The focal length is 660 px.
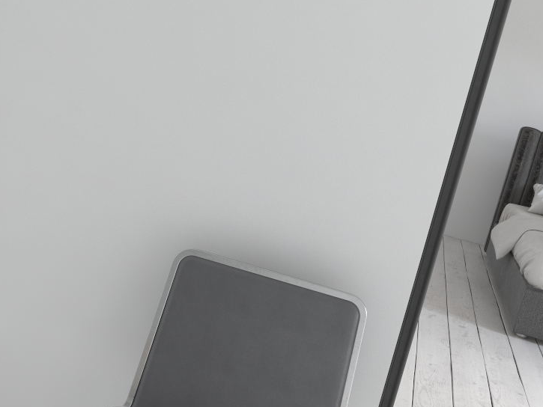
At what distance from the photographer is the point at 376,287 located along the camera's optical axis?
1.43 meters

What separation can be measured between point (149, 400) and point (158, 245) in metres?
0.35

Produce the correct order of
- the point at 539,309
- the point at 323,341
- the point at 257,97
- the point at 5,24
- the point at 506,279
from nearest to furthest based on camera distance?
the point at 323,341, the point at 257,97, the point at 5,24, the point at 539,309, the point at 506,279

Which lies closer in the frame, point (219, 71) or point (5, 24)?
point (219, 71)

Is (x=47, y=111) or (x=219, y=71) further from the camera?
(x=47, y=111)

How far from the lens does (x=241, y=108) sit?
1.44 metres

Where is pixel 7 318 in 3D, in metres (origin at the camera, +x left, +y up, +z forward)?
(0.66, -0.29, 1.66)

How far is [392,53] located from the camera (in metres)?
1.35

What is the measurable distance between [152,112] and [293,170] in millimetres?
343

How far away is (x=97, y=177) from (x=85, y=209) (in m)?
0.08

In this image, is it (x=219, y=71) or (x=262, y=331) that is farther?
(x=219, y=71)

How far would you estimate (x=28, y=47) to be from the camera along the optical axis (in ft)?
5.05

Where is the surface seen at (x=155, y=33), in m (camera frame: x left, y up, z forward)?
(0.25, 0.37, 1.46)

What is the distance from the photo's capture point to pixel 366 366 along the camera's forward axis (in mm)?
1462

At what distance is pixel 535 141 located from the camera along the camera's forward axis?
18.1ft

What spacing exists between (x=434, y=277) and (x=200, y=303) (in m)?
3.58

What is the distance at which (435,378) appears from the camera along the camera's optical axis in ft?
9.84

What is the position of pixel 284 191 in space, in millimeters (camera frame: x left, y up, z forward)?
(-28, 25, 1446)

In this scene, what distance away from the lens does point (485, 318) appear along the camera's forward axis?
4.04 meters

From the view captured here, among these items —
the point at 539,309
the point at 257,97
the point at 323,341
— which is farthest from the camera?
the point at 539,309

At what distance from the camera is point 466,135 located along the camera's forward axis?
59.6 inches

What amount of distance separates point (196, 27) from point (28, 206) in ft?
1.95

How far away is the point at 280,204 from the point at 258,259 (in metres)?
0.14
